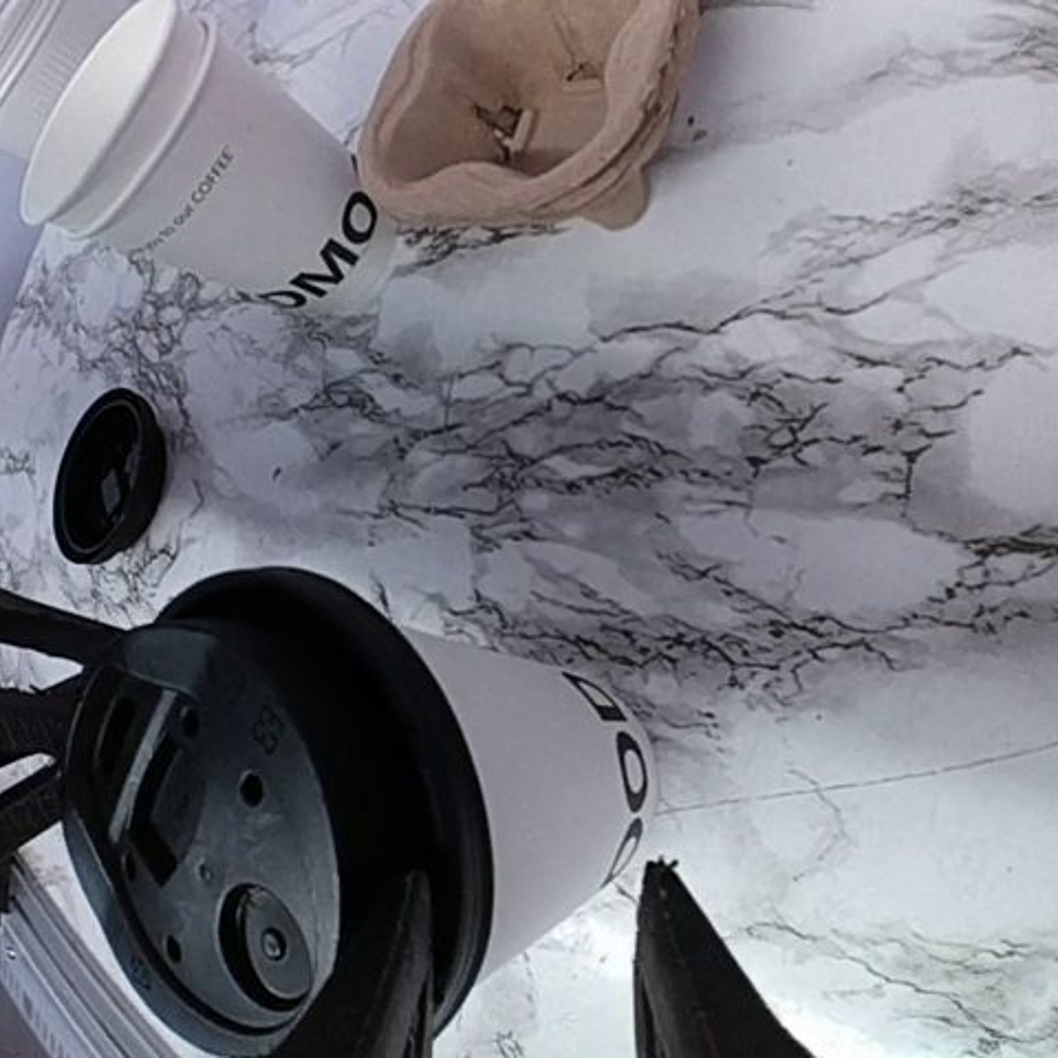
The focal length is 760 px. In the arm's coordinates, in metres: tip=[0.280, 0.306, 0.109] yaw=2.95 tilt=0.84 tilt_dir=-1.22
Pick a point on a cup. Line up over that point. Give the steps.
Cup: at (179, 159)
Where the gripper would land: (732, 808)
Offset right in the picture ≈ -0.117 m
Offset up in the picture ≈ 0.179 m
Picture right, in the arm's axes = (cos(yaw), sin(yaw)) = (cos(2.95), sin(2.95)) = (-0.982, 0.190)
Picture up, in the arm's axes = (-sin(yaw), cos(yaw)) = (-0.190, -0.982)
Move = offset right * picture right + offset up * picture up = -0.117 * (-0.982, 0.190) + 0.179 * (-0.190, -0.982) = (0.081, -0.198) m
Goal = tip + move = (0.280, 0.306) + (0.081, -0.198) = (0.361, 0.108) m
Distance to move = sqrt(0.081^2 + (-0.198)^2) = 0.214 m
Lined up to begin with (within 0.02 m)? 0.214 >= 0.02, so no
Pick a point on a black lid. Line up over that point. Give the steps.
Black lid: at (111, 479)
Where the gripper would land: (732, 808)
Offset right in the picture ≈ -0.302 m
Offset up in the picture ≈ 0.136 m
Picture right, in the arm's axes = (cos(yaw), sin(yaw)) = (cos(2.95), sin(2.95)) = (-0.982, 0.190)
Picture up, in the arm's axes = (-sin(yaw), cos(yaw)) = (-0.190, -0.982)
Move = offset right * picture right + offset up * picture up = -0.302 * (-0.982, 0.190) + 0.136 * (-0.190, -0.982) = (0.271, -0.191) m
Goal = tip + move = (0.280, 0.306) + (0.271, -0.191) = (0.551, 0.115) m
Distance to move = sqrt(0.271^2 + (-0.191)^2) = 0.332 m
Lined up to begin with (within 0.02 m)? 0.332 >= 0.02, so no
